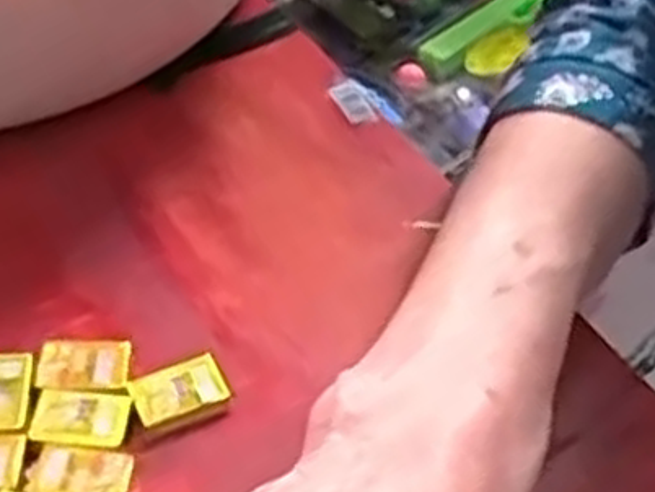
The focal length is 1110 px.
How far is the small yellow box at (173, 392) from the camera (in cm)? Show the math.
Opposite edges: (135, 412), (225, 378)
Actual size ≈ 2.7 cm
Size in pixels = √((225 − 135)² + (412 − 378)²) = 96 px
Depth = focal length × actual size ÷ size in pixels = 1110 × 2.7 ÷ 96 = 31.2 cm
